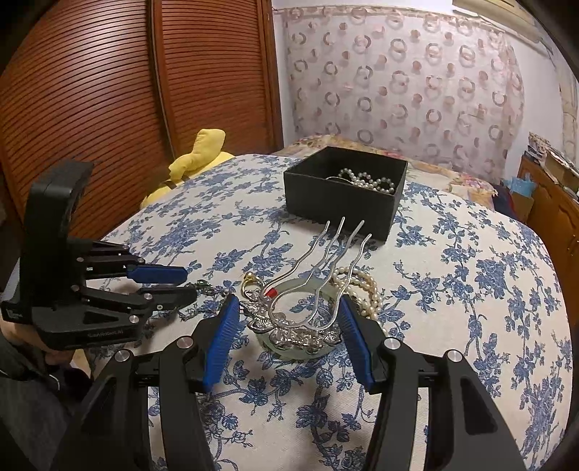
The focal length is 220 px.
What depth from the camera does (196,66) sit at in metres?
0.691

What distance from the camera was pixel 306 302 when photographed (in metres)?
0.179

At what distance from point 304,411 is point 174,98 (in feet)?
3.370

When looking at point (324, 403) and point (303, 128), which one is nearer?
point (324, 403)

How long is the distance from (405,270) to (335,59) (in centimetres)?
218.8

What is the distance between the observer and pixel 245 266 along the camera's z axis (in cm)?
21.8

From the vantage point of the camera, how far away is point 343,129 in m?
1.926

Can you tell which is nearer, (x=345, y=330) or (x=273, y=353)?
(x=345, y=330)

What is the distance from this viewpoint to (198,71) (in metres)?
0.711

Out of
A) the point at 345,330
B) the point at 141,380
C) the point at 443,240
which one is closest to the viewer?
the point at 141,380

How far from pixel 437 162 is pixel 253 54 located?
5.702 ft

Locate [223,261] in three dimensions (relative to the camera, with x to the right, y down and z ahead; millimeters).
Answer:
(-67, 18, 225)

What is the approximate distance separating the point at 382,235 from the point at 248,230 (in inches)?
6.00

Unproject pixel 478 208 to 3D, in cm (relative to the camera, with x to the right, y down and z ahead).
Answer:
(31.8, -6.1, 26.7)

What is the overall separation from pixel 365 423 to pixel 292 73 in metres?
2.490

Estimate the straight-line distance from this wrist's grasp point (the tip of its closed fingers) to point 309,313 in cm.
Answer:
4.8

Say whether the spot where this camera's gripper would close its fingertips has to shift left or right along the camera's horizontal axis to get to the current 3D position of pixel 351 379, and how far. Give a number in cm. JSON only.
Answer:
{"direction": "right", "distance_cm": 4.1}

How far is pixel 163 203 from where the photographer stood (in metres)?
0.351

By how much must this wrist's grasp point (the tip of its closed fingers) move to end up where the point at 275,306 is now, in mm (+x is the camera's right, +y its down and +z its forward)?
(-12, 14, 49)

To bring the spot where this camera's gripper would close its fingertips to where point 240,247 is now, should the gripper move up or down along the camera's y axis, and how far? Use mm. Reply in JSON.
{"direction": "up", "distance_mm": 33}

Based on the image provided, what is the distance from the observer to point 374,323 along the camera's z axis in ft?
0.298

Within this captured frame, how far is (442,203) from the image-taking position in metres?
0.282

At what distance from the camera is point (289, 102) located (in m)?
2.006

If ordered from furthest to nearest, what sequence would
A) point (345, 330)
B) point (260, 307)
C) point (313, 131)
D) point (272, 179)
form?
point (313, 131), point (272, 179), point (260, 307), point (345, 330)

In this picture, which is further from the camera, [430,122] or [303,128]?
[303,128]

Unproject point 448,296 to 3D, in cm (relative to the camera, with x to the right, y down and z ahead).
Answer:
(14.7, 4.8, 16.3)

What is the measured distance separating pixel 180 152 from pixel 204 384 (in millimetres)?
982
